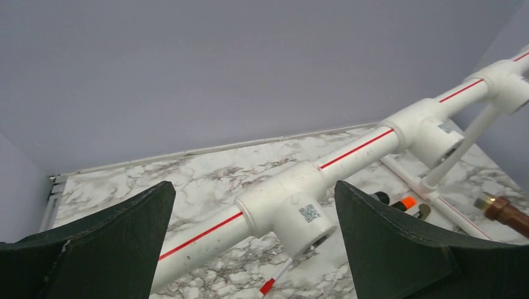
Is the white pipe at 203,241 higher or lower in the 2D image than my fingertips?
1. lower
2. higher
1
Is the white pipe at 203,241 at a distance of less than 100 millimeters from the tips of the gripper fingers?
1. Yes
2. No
1
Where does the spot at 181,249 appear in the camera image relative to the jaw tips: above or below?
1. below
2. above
1
